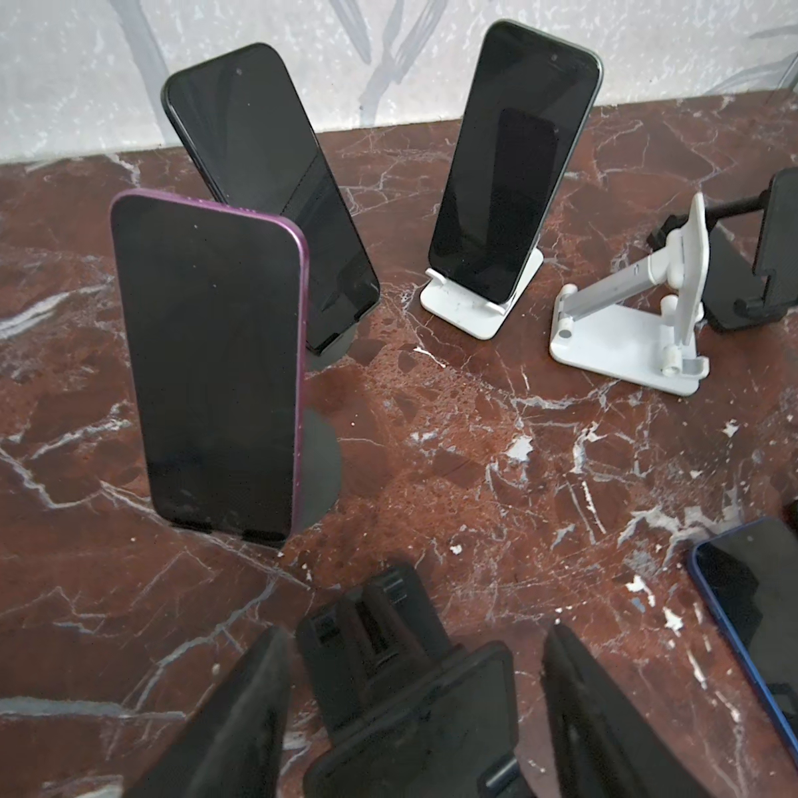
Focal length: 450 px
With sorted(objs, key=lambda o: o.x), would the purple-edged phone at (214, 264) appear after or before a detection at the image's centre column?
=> Before
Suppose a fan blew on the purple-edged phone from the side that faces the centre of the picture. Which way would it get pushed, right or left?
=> Left
